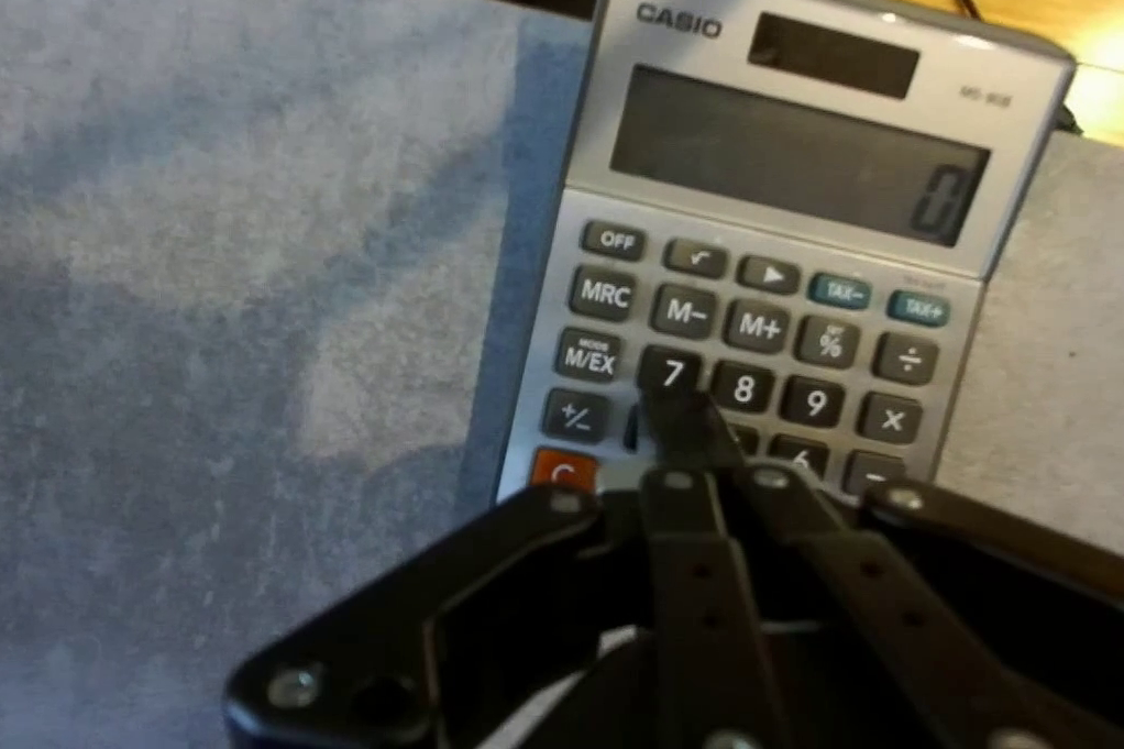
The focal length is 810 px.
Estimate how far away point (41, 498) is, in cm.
19.0
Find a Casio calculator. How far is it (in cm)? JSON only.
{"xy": [789, 226], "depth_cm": 18.4}
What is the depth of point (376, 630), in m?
0.093
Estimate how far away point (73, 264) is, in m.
0.186
